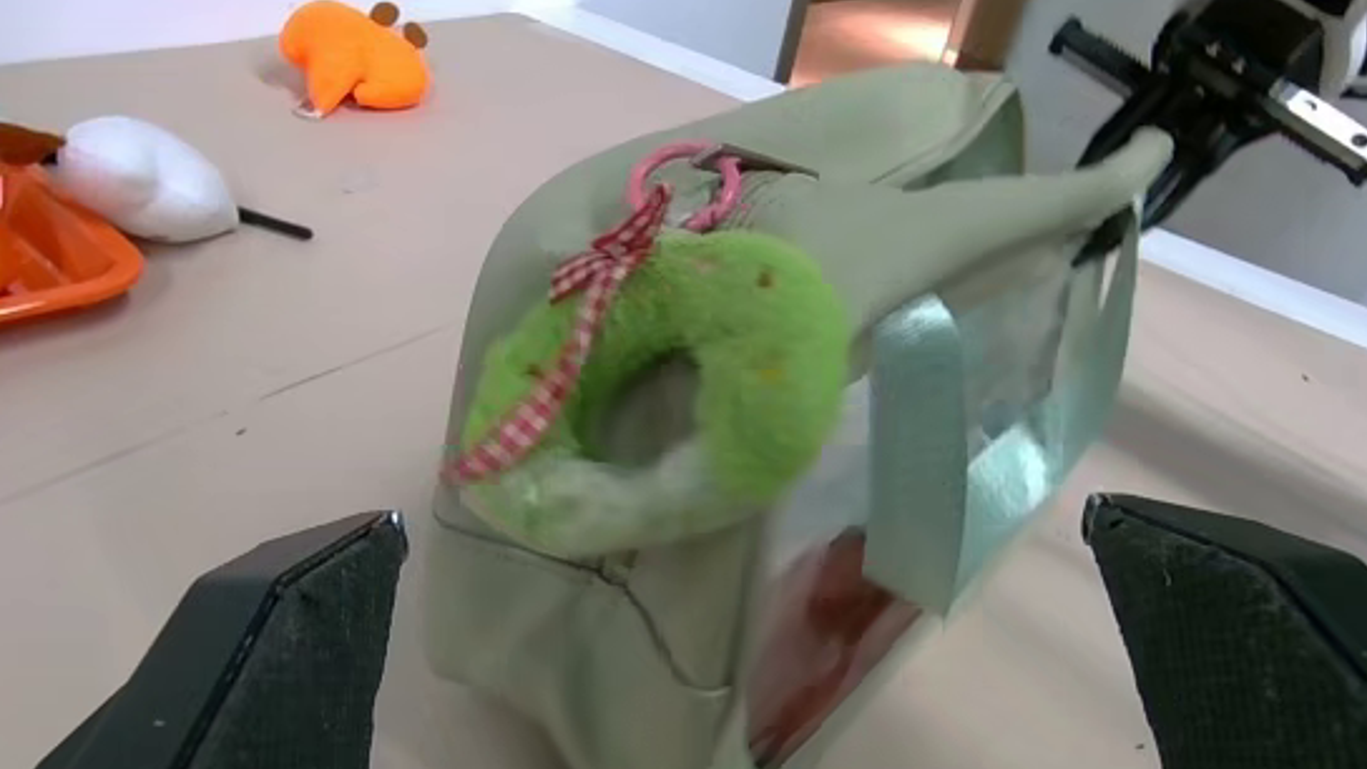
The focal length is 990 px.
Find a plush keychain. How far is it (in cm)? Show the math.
Pixel: (742, 302)
Endpoints: (535, 546), (786, 241)
Span in pixels = sqrt((786 - 535)^2 + (546 - 241)^2) = 395 px
Real span: about 7.2 cm
Depth = focal length * real span / span in pixels = 990 * 7.2 / 395 = 18.0 cm
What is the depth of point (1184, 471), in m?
0.453
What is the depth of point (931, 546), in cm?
22.1
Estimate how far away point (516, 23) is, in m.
0.858
